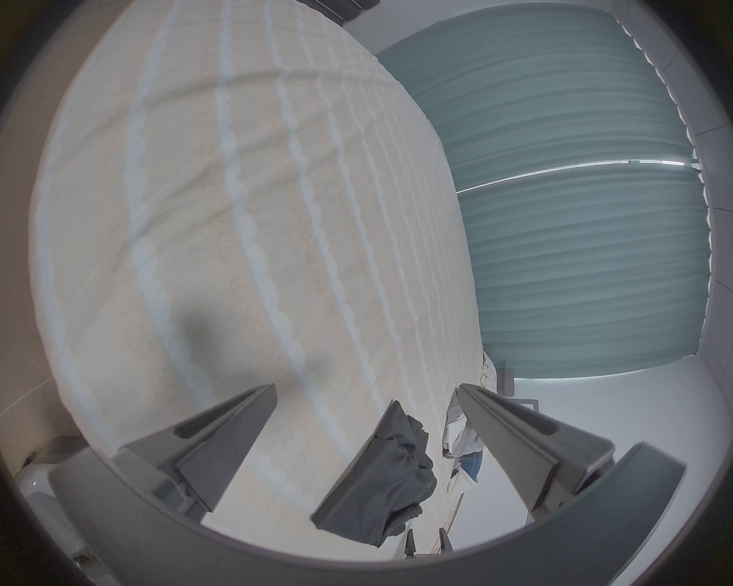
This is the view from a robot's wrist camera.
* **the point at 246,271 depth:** 136mm
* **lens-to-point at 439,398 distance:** 455mm
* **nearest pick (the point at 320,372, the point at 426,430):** the point at 320,372
